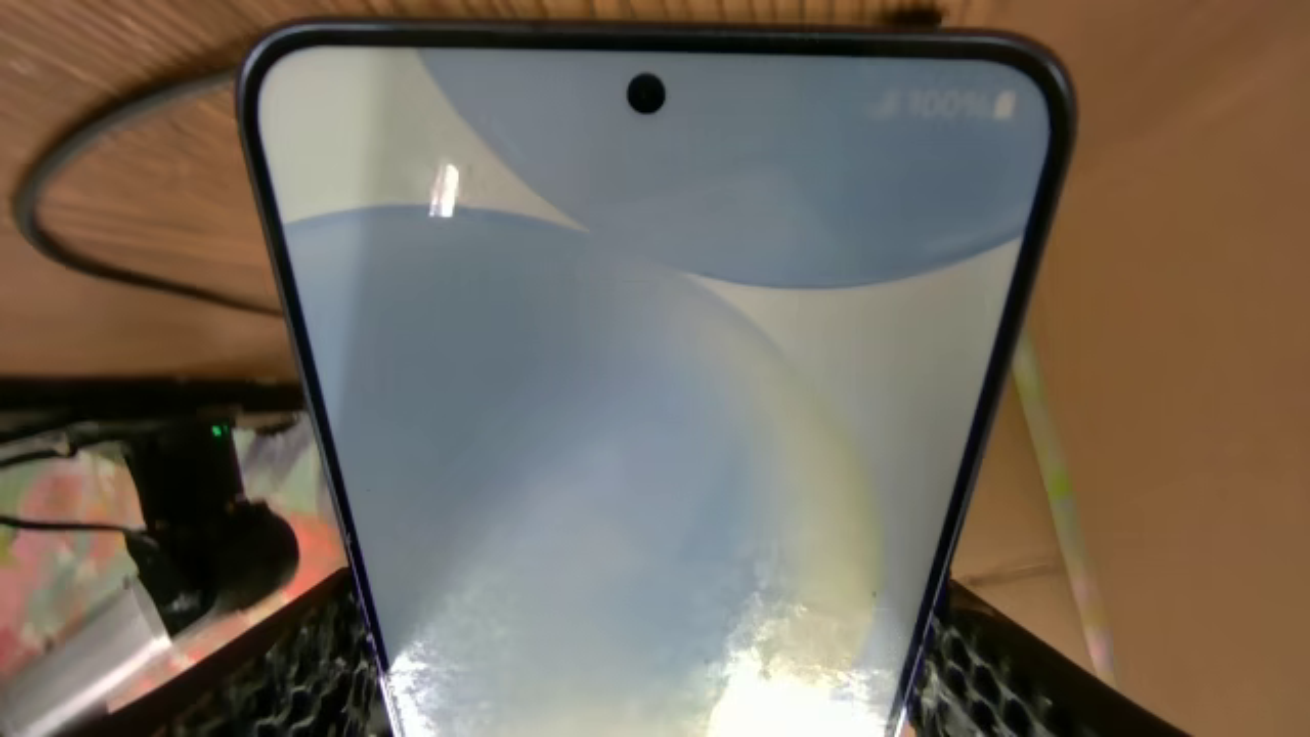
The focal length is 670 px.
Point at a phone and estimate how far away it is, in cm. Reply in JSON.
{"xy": [658, 246], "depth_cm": 6.6}
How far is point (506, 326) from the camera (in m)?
0.070
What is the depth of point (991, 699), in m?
0.073
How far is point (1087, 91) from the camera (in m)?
0.327
